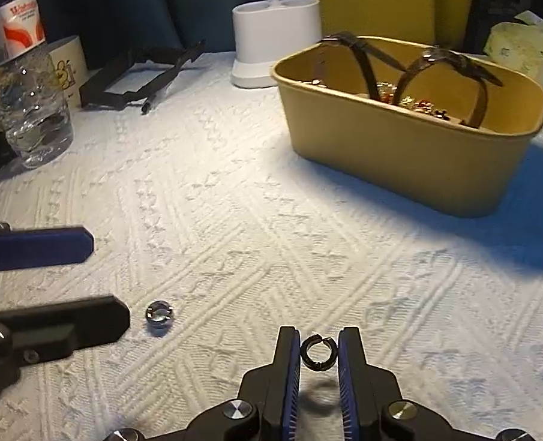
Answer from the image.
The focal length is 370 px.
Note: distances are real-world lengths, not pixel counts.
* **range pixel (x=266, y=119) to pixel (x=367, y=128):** 4.9 inches
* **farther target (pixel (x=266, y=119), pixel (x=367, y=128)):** pixel (x=266, y=119)
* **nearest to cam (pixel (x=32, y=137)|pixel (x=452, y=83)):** pixel (x=452, y=83)
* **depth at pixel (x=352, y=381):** 3.4 inches
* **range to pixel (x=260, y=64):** 14.2 inches
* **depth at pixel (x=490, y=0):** 13.1 inches
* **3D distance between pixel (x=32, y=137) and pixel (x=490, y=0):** 20.3 inches
